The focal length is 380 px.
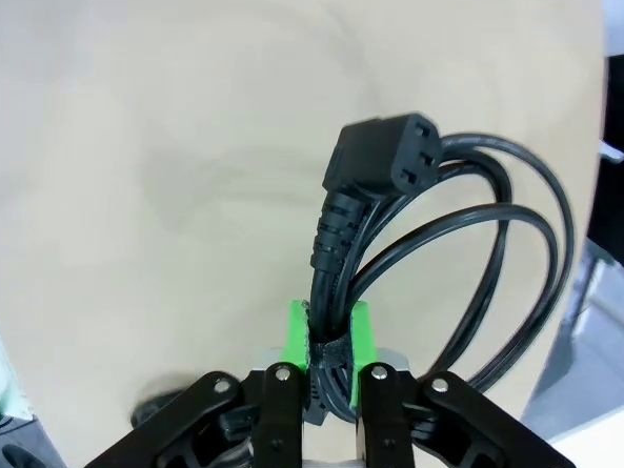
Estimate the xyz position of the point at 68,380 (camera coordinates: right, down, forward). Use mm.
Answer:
(-240, 144, 301)

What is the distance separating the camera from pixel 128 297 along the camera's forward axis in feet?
0.915

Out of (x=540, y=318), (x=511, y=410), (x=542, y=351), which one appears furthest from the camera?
(x=511, y=410)

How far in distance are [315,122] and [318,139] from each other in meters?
0.012

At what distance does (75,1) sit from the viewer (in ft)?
0.646

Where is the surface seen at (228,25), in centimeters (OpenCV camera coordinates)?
(-5.5, -13.7, 22.1)

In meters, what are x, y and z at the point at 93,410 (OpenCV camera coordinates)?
(-0.226, 0.182, 0.317)

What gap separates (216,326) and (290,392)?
21.6 cm

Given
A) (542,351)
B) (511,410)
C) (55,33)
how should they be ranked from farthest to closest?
(511,410), (542,351), (55,33)

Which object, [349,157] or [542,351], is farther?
[542,351]

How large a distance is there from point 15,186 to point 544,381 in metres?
1.432

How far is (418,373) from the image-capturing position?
13.34 inches

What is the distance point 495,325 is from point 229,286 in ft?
0.815

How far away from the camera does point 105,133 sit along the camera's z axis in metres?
0.235

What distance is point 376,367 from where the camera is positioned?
105mm

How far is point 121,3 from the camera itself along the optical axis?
0.204 m

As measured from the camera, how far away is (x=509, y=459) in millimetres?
69

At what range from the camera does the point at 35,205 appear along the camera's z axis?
244 mm

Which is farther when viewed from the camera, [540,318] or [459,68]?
[459,68]

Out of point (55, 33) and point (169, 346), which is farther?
point (169, 346)

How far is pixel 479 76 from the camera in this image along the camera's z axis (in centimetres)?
25.0

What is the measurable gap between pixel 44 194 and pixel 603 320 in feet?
6.749

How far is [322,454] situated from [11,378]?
20.08 inches
